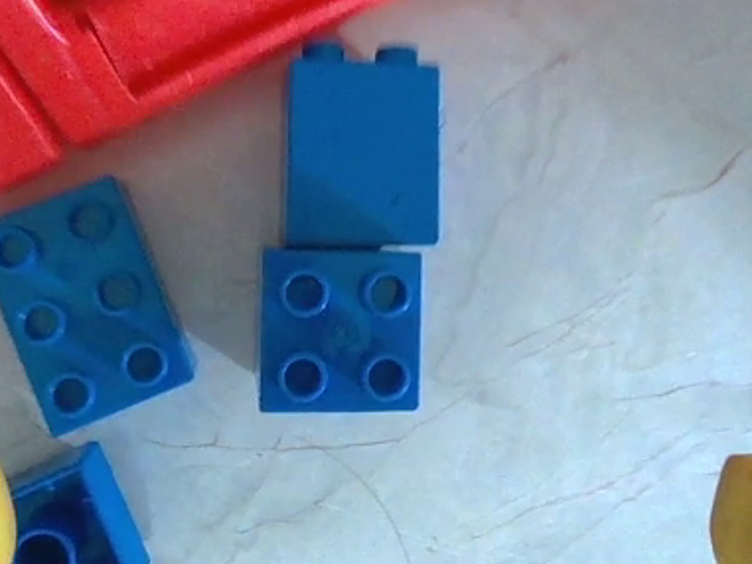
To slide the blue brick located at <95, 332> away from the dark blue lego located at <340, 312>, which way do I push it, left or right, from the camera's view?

left

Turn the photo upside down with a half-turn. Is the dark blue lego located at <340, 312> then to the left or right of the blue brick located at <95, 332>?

left

